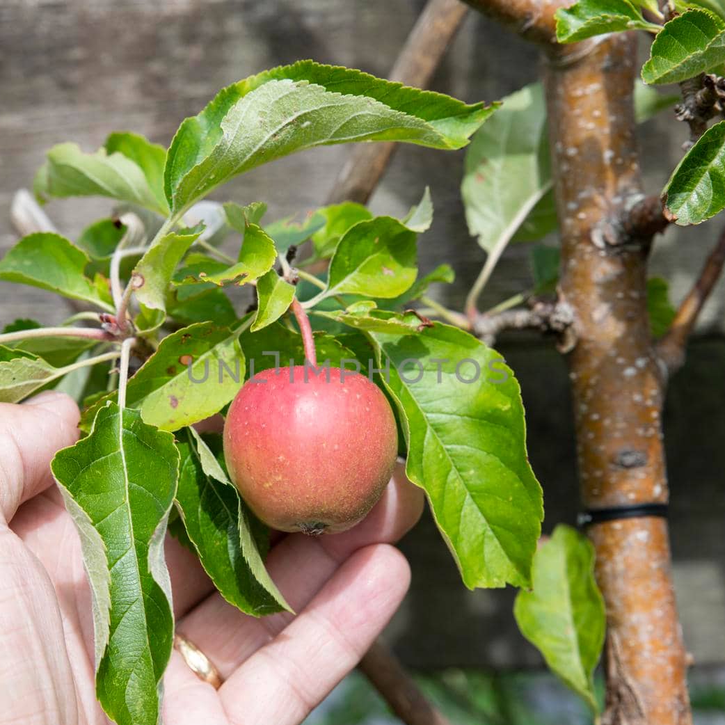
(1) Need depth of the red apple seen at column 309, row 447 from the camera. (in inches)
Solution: 10.3 in
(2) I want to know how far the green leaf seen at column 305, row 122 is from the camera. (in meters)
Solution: 0.252 m
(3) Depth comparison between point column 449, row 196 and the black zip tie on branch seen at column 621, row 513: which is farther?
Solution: Point column 449, row 196
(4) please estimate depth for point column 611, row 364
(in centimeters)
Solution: 31.7 cm
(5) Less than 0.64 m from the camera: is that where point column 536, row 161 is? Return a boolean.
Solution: True
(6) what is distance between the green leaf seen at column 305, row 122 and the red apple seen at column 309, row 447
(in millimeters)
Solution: 80 mm
